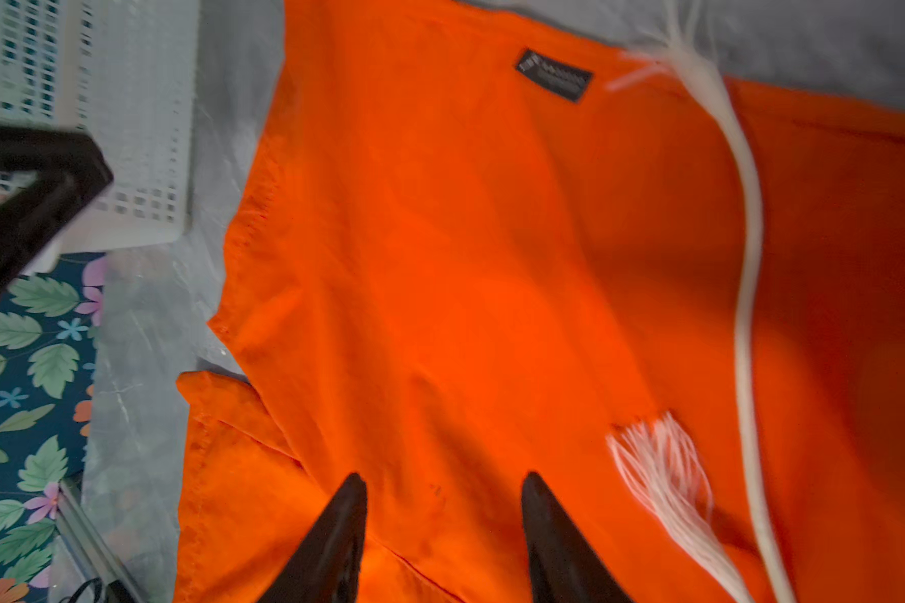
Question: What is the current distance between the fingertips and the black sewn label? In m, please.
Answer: 0.187 m

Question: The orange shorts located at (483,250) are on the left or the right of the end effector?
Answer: right

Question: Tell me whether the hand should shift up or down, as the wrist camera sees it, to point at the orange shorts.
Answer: up

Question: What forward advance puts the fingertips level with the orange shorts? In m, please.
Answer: 0.119 m

